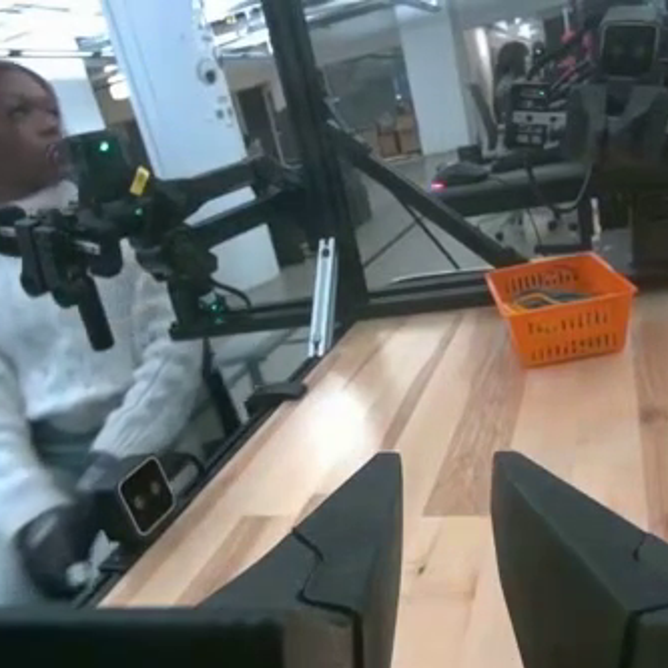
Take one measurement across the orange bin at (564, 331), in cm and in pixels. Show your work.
Real size ≈ 10.5 cm
Opposite edges: (506, 319), (632, 296)
Size in pixels = √((632 − 506)² + (319 − 296)²) = 128 px
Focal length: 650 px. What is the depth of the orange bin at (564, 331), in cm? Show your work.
Depth = focal length × real size ÷ size in pixels = 650 × 10.5 ÷ 128 = 53.3 cm
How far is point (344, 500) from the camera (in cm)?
8.5
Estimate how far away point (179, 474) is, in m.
0.500
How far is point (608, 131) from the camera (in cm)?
49.7
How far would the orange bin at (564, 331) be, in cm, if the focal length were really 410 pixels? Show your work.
Depth = focal length × real size ÷ size in pixels = 410 × 10.5 ÷ 128 = 33.6 cm
